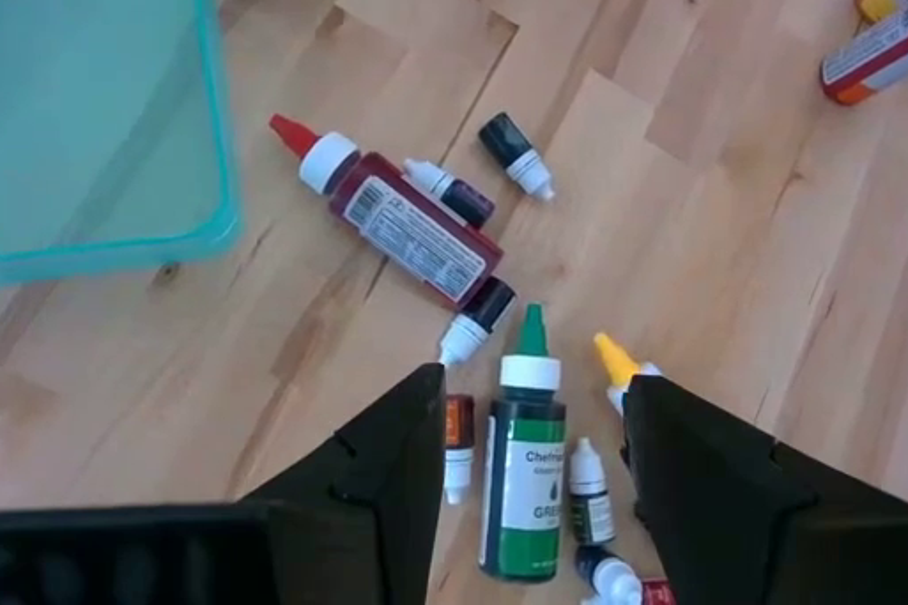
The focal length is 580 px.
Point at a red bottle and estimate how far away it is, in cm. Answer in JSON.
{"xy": [411, 230], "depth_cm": 24.9}
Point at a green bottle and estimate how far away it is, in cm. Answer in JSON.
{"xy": [517, 558], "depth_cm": 24.0}
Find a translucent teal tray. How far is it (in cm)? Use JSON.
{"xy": [78, 183], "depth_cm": 25.5}
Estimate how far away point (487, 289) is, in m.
0.269
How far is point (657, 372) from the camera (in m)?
0.271
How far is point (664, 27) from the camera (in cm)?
32.8
